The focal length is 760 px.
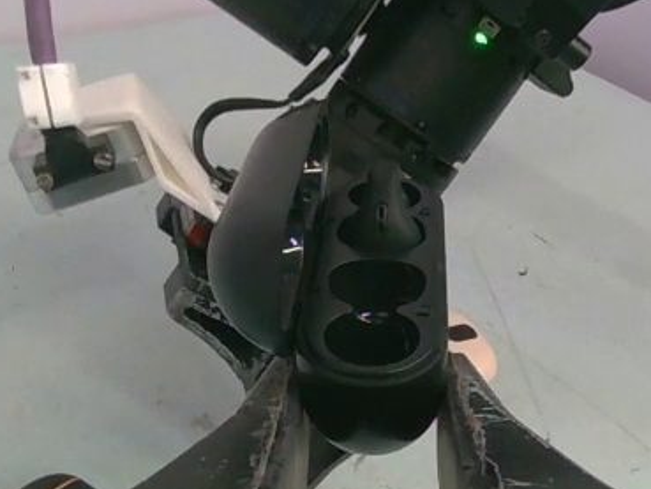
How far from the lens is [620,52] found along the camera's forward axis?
0.818m

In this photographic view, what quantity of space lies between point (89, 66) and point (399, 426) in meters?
0.605

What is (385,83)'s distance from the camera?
0.257 meters

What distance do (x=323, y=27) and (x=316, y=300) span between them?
0.501ft

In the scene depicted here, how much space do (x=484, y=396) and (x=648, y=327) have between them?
0.391 meters

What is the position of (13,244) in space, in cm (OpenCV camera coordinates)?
(-17.9, 0.0, 45.4)

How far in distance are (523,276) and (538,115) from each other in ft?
0.854

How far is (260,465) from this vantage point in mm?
92

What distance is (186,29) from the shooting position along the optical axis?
2.440 feet

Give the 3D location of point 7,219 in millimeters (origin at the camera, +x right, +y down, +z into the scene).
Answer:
(-189, -14, 472)

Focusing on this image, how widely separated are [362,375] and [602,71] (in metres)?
0.823

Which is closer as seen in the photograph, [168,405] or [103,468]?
[103,468]

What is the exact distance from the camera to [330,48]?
0.259 meters

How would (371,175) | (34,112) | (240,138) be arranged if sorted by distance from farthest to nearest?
(240,138), (34,112), (371,175)

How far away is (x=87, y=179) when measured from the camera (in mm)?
252

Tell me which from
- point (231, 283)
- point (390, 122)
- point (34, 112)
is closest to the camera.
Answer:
point (231, 283)

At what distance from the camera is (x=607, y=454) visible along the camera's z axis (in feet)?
1.231

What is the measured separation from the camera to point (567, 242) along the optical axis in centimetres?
53.0

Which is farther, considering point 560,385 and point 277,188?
point 560,385

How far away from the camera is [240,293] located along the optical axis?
0.370 feet

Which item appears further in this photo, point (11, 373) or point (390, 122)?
point (11, 373)

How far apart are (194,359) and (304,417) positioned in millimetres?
285

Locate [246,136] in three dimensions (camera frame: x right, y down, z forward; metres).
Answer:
(-0.059, -0.082, 0.591)
